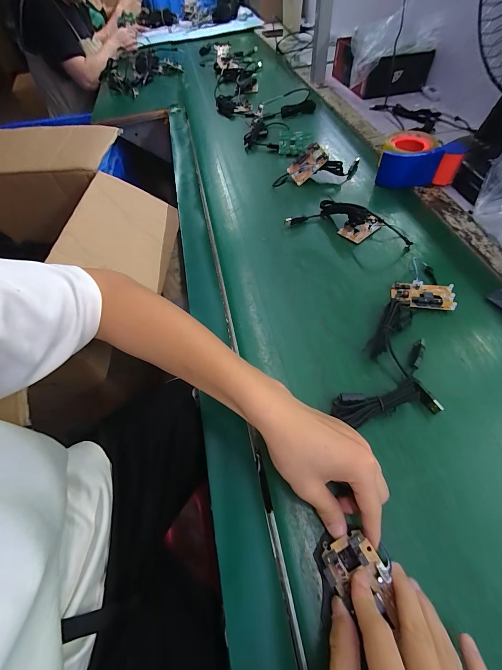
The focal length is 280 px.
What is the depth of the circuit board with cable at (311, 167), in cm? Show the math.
Opposite edges: (279, 176), (355, 173)
True size ≈ 15.9 cm
Size in pixels = √((355 − 279)² + (176 − 173)²) = 76 px
Depth = focal length × true size / size in pixels = 280 × 15.9 / 76 = 58.6 cm
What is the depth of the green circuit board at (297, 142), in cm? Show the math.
Opposite edges: (278, 142), (312, 142)
True size ≈ 7.9 cm
Size in pixels = 312 − 278 = 34 px
Depth = focal length × true size / size in pixels = 280 × 7.9 / 34 = 65.1 cm
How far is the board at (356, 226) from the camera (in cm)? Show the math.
Opposite edges: (292, 217), (409, 248)
True size ≈ 21.4 cm
Size in pixels = √((409 − 292)² + (248 − 217)²) = 121 px
Depth = focal length × true size / size in pixels = 280 × 21.4 / 121 = 49.5 cm
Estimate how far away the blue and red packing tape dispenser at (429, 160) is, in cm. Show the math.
Opposite edges: (379, 158), (462, 161)
True size ≈ 16.6 cm
Size in pixels = √((462 − 379)² + (161 − 158)²) = 83 px
Depth = focal length × true size / size in pixels = 280 × 16.6 / 83 = 56.0 cm
